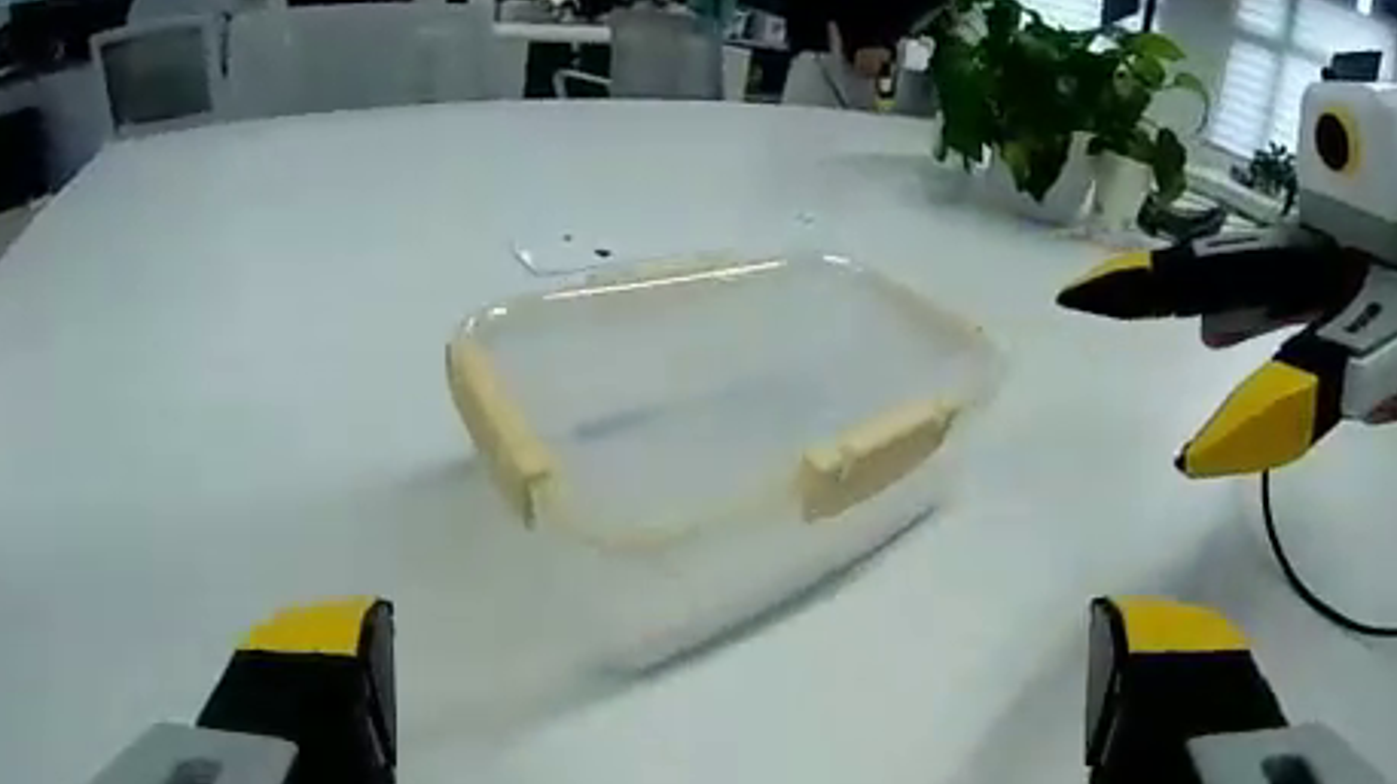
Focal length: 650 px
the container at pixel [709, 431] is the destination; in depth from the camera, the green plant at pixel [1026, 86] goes closer
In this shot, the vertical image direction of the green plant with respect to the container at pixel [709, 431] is up.
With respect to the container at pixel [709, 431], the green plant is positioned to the right in the frame.
